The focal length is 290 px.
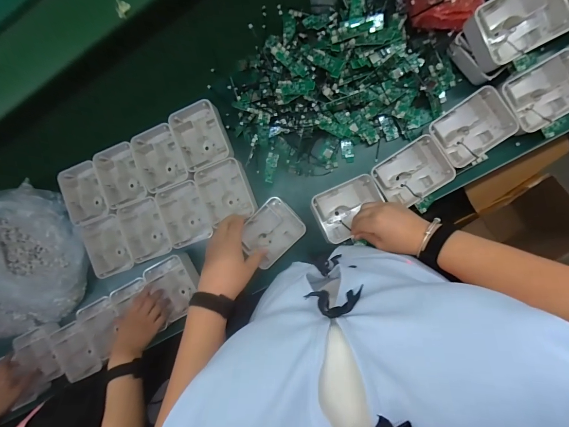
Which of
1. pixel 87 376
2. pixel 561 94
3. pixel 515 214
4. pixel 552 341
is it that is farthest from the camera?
pixel 515 214

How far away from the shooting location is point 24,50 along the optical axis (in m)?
0.72

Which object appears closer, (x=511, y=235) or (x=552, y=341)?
(x=552, y=341)

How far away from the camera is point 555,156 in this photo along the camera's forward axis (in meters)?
0.88

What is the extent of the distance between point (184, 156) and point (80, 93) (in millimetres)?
401

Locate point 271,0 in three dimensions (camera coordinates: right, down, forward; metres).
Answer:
(-0.026, -0.436, 0.583)

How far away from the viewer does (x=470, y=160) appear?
51.0cm

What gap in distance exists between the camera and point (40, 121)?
0.68 m

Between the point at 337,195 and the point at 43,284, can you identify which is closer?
the point at 337,195

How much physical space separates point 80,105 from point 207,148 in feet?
1.34

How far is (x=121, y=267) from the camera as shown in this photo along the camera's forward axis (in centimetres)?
63.3

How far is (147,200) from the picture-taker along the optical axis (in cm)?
59.6

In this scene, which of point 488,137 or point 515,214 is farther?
point 515,214

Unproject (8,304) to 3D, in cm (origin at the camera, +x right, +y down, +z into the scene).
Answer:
(-62.4, 20.5, 64.3)

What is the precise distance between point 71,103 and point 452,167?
0.89 meters

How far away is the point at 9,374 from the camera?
62.7 centimetres

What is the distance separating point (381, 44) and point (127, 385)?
2.397 feet

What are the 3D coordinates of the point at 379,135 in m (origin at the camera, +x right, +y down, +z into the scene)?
(0.186, -0.151, 0.557)

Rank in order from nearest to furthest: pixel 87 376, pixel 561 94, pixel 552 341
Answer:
pixel 552 341 → pixel 561 94 → pixel 87 376

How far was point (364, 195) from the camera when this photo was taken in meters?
0.56

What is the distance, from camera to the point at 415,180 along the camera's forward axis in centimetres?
55.3

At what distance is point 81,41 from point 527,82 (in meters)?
1.12

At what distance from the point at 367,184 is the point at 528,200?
0.82m
